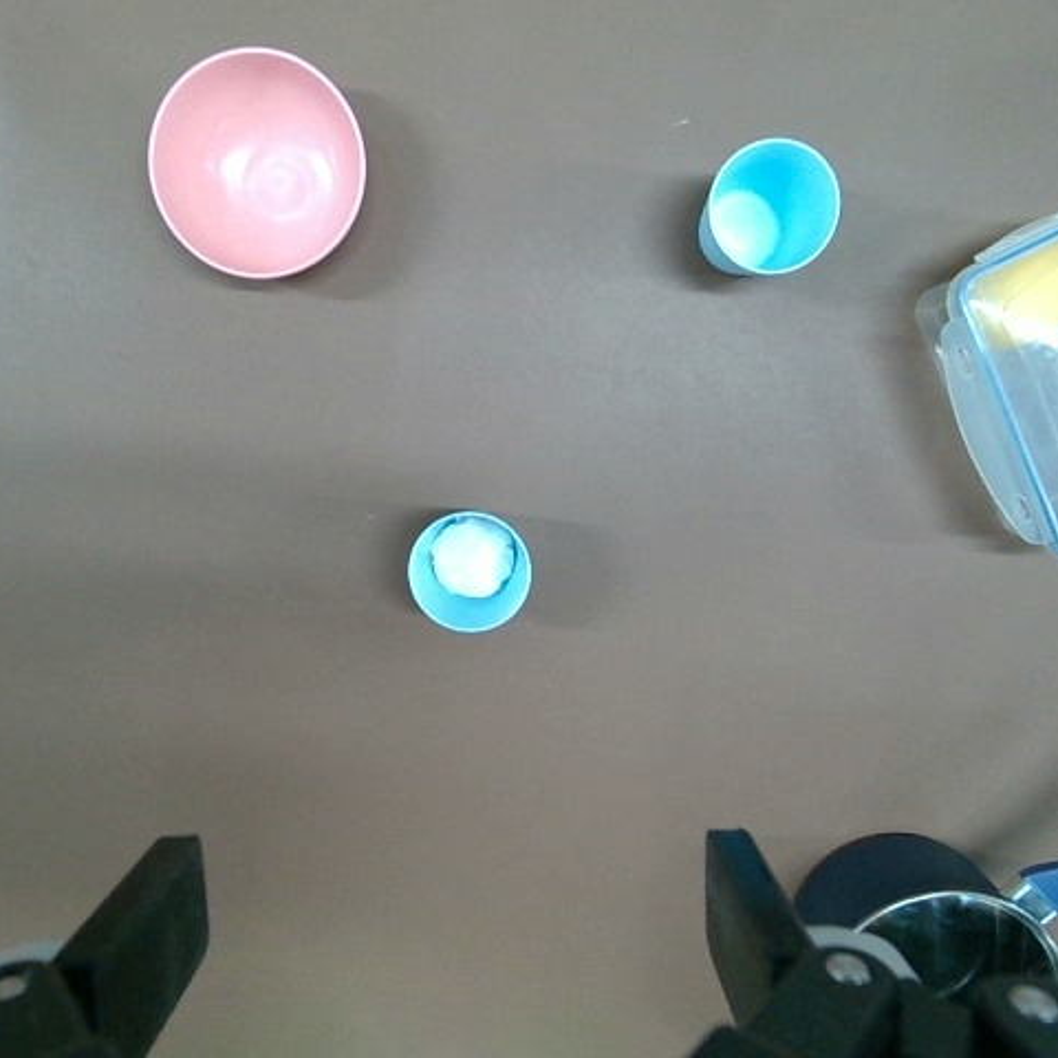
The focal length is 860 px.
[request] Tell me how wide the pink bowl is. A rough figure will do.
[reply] about 13 centimetres
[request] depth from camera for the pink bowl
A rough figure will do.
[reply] about 55 centimetres
